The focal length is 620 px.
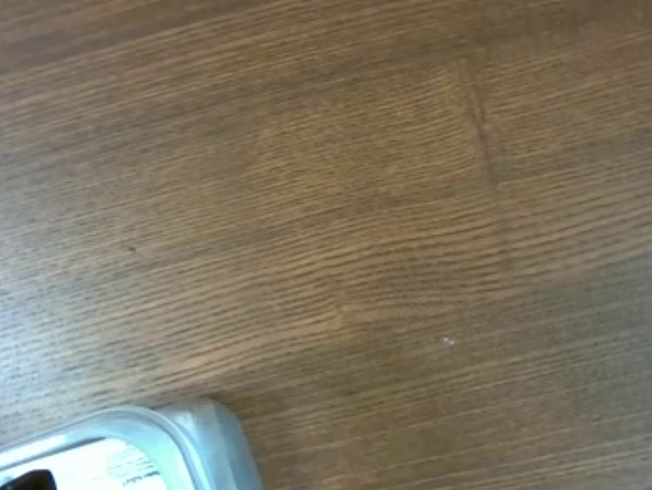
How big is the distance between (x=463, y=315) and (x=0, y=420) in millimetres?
204

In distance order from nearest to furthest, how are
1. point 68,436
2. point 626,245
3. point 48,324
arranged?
point 68,436 < point 626,245 < point 48,324

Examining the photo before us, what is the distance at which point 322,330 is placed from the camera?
0.854ft

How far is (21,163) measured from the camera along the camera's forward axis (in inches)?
11.04

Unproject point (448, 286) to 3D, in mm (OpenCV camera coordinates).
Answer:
(52, 18, 257)

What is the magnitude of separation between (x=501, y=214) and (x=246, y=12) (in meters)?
0.142

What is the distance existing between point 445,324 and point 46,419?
17.6 centimetres

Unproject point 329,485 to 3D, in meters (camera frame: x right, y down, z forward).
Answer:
(0.002, 0.101, 0.254)

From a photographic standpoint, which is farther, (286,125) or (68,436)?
(286,125)

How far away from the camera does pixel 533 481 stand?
0.246 metres

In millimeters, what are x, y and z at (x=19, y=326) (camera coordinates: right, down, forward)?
(-132, 36, 273)

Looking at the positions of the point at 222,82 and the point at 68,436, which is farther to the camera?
the point at 222,82

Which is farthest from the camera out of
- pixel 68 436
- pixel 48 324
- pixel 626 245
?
pixel 48 324

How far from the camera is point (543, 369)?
0.819ft

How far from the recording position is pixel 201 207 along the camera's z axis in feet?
0.888

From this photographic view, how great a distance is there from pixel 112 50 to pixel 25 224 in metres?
0.085

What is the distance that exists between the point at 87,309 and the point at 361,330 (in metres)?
0.119

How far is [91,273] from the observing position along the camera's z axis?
273mm

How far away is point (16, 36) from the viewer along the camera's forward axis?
0.940 ft

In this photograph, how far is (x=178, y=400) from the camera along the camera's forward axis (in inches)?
10.38

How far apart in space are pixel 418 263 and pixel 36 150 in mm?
174

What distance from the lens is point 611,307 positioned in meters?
0.249
